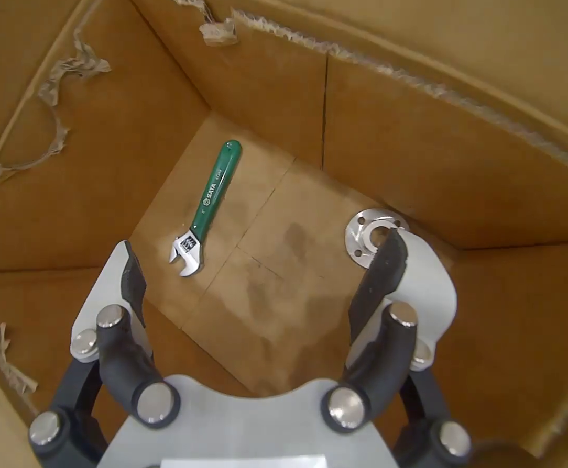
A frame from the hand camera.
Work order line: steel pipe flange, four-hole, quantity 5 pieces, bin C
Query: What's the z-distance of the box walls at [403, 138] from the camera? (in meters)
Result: I'd estimate 0.133 meters.
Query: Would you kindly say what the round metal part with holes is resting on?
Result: It is resting on the bottom of the cardboard box.
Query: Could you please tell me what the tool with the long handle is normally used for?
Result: It is an adjustable wrench, normally used for gripping and turning nuts and bolts.
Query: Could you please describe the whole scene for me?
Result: The view looks down into a brown cardboard box with torn bits along its edges. An adjustable wrench with a green handle and a round, silver metal flange lie on the bottom. A gripper with two grey and black fingers reaches in from the lower edge of the view.
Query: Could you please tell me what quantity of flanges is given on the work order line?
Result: The work order line gives a quantity of 5 pieces.
